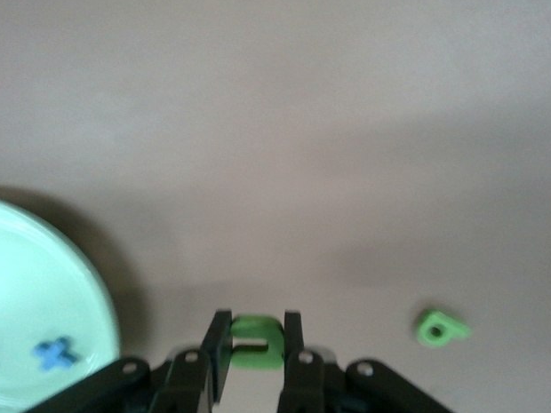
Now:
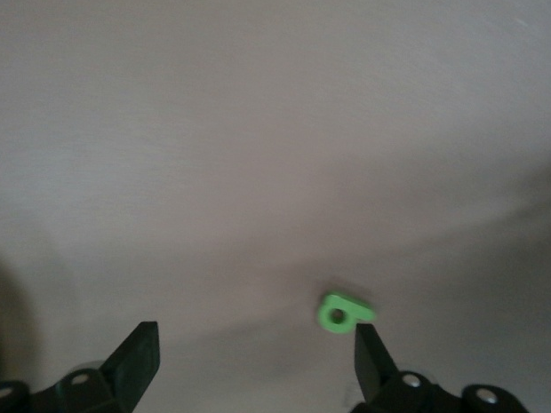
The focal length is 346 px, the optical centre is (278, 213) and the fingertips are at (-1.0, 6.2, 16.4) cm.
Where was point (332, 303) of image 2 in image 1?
[436, 318]
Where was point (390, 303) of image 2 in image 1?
[484, 321]
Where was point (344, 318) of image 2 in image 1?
[443, 332]
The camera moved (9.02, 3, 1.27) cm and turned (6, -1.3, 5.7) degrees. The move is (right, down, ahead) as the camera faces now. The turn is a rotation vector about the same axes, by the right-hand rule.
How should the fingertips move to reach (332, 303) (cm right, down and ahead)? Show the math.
Match in image 1: (436, 318)
Lens distortion: small
Corrected for the turn = (436, 318) rotated by (-6, 1.3, -5.7) degrees = (464, 343)
Shift in x = 464 − 332 = 132 px
Pixels from centre = 464 − 278 = 186 px
Depth = (focal length × move right − pixels from centre × move ahead) / shift = (346 × 9.02 − 186 × 1.27) / 132 = (3120.92 − 236.22) / 132 = 2884.7 / 132 = 21.9 cm
Right of the camera = (x − centre x) × depth / focal length = (332 − 278) × 21.9 / 346 = 3.4 cm
Down from the camera = (y − centre y) × depth / focal length = (303 − 213) × 21.9 / 346 = 5.7 cm
From the fingertips = (right, down, depth) − fingertips = (3.4, 5.7, 21.9) − (-1.0, 6.2, 16.4) = (4.4, -0.5, 5.5) cm
Between the fingers? no
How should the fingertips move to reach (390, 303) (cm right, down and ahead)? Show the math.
Match in image 1: (484, 321)
Lens distortion: small
Corrected for the turn = (484, 321) rotated by (-6, 1.3, -5.7) degrees = (515, 341)
Shift in x = 515 − 390 = 125 px
Pixels from centre = 515 − 278 = 237 px
Depth = (focal length × move right − pixels from centre × move ahead) / shift = (346 × 9.02 − 237 × 1.27) / 125 = (3120.92 − 300.99) / 125 = 2819.93 / 125 = 22.6 cm
Right of the camera = (x − centre x) × depth / focal length = (390 − 278) × 22.6 / 346 = 7.3 cm
Down from the camera = (y − centre y) × depth / focal length = (303 − 213) × 22.6 / 346 = 5.9 cm
From the fingertips = (right, down, depth) − fingertips = (7.3, 5.9, 22.6) − (-1.0, 6.2, 16.4) = (8.3, -0.3, 6.2) cm
Between the fingers? no
